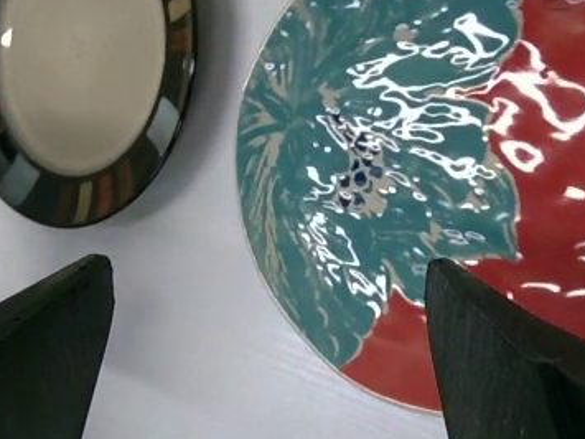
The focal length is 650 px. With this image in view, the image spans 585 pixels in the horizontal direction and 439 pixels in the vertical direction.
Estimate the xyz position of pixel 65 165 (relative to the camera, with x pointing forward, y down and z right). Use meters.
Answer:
(0.414, -0.035, -0.146)

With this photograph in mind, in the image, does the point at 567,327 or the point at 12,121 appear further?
the point at 12,121

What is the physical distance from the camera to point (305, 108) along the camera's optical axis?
0.315 meters

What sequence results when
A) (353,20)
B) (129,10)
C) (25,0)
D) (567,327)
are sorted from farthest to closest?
(25,0), (129,10), (353,20), (567,327)

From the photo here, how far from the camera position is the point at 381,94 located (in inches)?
11.78

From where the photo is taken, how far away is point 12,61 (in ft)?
1.434

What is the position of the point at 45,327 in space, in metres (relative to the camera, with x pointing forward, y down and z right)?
(0.111, 0.018, -0.042)

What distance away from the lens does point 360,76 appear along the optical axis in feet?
0.991

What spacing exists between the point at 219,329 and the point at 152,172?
0.318 ft

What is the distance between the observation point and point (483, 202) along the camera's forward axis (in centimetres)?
27.9

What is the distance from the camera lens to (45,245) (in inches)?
17.66

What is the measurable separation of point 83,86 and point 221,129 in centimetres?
10.9

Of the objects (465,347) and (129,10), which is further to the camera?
(129,10)

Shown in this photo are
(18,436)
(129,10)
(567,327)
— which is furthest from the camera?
(129,10)

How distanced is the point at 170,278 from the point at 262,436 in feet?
0.346

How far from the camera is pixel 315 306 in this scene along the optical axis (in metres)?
0.319

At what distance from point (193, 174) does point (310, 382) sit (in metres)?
0.132

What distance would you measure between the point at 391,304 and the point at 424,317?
17 mm

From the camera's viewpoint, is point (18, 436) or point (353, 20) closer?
point (18, 436)

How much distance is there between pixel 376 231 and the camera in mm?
307

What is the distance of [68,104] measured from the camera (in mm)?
413

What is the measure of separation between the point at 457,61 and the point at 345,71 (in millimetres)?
53

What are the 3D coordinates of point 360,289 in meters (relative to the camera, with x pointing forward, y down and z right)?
(0.312, 0.033, 0.032)
